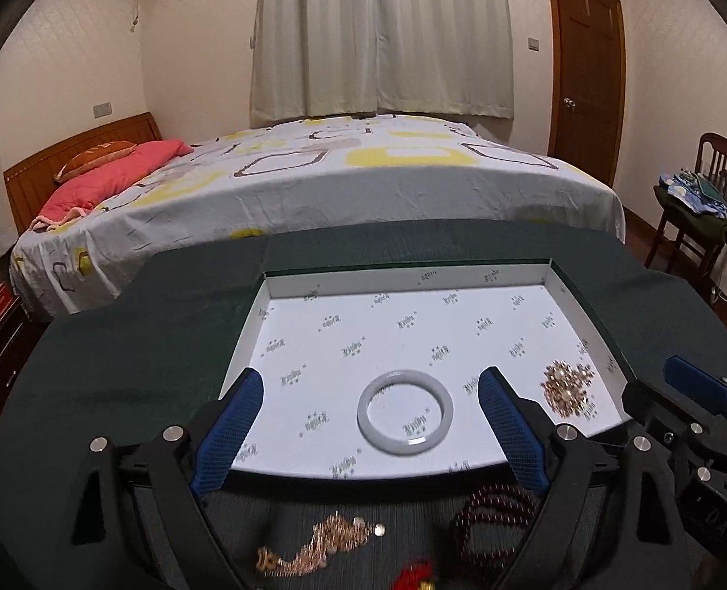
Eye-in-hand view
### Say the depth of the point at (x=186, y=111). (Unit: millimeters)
Somewhere near 1505mm.

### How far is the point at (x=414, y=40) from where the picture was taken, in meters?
1.248m.

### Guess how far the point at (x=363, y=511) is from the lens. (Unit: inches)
The camera is 5.9in from the point at (x=363, y=511).

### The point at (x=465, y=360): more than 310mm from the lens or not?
no

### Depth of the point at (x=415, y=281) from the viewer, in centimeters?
Maybe 31.1cm.

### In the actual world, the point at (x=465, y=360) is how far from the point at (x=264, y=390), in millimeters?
Straight line: 170mm.

